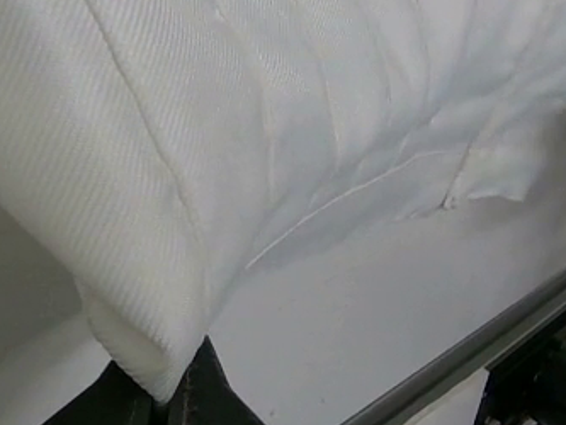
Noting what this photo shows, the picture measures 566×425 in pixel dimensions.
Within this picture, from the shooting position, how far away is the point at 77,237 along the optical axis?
0.10m

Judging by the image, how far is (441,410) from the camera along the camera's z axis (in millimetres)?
424

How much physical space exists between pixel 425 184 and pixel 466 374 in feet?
0.64

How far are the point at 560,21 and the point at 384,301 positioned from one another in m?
0.14

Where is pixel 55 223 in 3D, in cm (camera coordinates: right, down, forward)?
(-3.5, 0.2, 9.9)

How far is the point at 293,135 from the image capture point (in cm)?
15.9

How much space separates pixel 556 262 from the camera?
1.665 feet

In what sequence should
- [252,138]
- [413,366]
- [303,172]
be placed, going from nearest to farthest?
[252,138] → [303,172] → [413,366]

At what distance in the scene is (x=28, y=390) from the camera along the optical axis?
17.4 cm

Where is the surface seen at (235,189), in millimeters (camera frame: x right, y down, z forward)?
(-10, -4, 133)

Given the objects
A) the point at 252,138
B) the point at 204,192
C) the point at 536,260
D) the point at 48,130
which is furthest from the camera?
the point at 536,260

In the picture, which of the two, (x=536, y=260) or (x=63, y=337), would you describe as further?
(x=536, y=260)

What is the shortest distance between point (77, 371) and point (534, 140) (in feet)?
0.91

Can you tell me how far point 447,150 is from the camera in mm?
295

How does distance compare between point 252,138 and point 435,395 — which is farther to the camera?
point 435,395

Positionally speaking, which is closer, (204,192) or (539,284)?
(204,192)

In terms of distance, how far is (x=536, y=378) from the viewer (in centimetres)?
53.1

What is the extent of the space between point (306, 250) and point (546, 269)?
11.82 inches

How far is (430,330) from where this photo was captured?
380 millimetres

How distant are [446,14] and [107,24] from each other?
147mm

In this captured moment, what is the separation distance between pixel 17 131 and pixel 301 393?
0.730 feet

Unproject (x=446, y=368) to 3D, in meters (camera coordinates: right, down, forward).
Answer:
(0.100, 0.097, 0.421)

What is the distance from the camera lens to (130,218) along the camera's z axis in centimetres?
10.2
